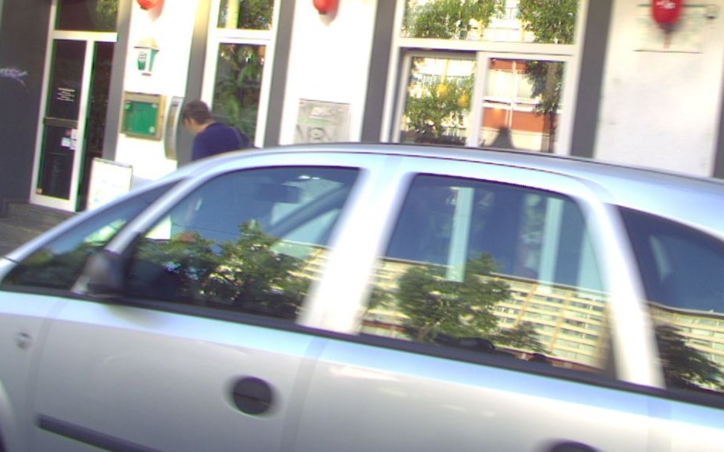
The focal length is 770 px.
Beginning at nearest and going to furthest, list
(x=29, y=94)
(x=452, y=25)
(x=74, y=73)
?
(x=29, y=94) → (x=74, y=73) → (x=452, y=25)

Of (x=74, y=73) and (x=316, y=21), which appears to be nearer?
(x=316, y=21)

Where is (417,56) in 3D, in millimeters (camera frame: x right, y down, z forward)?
(516, -1500, 6958)

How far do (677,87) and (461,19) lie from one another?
605 centimetres

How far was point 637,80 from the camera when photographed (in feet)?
19.3

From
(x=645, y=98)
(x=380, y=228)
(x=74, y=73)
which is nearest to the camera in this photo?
(x=380, y=228)

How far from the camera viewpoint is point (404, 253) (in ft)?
6.84

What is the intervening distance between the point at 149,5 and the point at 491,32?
157 inches

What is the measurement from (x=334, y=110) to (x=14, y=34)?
503 centimetres

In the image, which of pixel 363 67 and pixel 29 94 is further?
pixel 29 94

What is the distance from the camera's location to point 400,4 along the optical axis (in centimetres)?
684

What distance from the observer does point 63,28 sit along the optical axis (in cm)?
1088

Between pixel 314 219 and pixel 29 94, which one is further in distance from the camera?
pixel 29 94

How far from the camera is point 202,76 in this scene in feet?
26.1

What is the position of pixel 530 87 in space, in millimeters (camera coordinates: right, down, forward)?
(2653, -2090, 11803)

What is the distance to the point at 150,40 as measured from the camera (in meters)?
8.26

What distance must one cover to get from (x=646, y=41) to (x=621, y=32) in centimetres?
20

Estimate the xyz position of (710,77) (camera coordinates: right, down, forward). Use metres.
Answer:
(2.65, -1.08, 5.62)

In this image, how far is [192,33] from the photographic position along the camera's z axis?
8.04 m

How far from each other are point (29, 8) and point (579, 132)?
7298mm

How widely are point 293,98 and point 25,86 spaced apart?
4431 millimetres

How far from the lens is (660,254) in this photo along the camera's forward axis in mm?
1838

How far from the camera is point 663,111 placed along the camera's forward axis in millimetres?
5796
